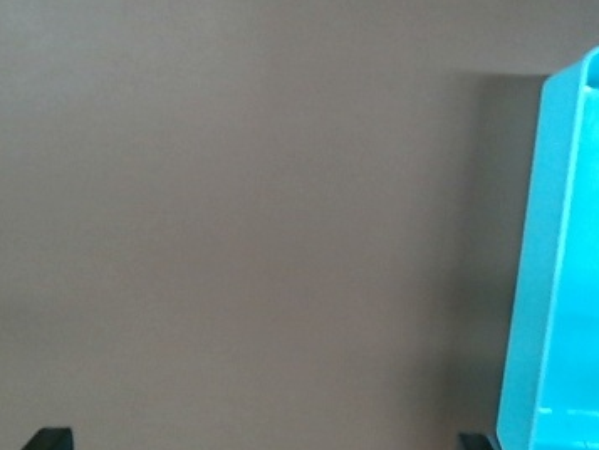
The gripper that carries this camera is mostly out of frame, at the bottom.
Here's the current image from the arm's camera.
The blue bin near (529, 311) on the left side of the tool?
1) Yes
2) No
2

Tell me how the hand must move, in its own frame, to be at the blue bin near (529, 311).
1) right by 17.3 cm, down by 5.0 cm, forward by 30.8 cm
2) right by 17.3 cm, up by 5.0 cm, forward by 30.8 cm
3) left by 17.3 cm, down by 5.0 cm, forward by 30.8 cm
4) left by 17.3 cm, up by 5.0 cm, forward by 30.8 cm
1

